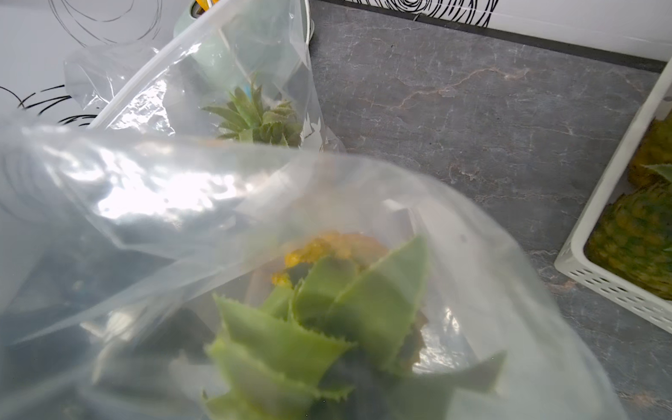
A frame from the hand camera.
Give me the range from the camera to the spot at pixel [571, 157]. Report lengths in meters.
0.392 meters.
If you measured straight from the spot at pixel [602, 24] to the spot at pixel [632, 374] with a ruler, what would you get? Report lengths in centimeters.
42.2 centimeters.
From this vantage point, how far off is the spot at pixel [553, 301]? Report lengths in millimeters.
351 millimeters.
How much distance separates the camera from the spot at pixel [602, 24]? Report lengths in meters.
0.417 meters.
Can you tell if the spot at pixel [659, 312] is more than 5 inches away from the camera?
Yes.
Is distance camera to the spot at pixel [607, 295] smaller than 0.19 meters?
No.
